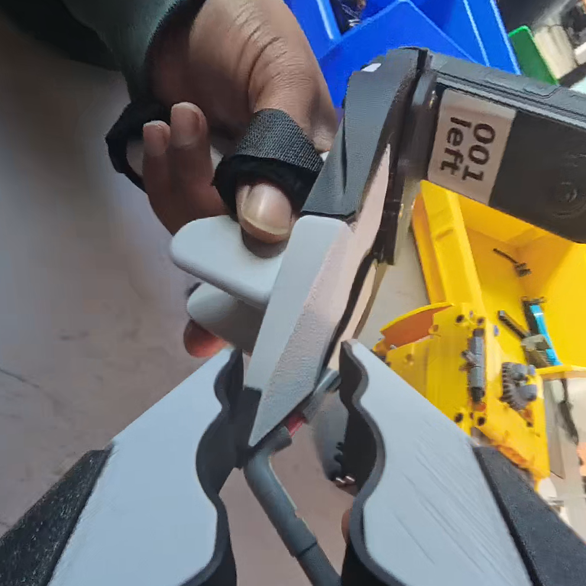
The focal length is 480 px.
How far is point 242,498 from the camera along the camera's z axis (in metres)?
0.232

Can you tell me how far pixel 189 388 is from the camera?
109 mm

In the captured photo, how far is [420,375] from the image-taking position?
0.280 meters

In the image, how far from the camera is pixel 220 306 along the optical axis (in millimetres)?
174

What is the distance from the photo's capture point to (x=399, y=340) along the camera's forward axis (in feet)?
1.053

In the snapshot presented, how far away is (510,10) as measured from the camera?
1261 millimetres

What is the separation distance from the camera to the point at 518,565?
0.064 meters

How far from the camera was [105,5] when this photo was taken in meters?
0.229
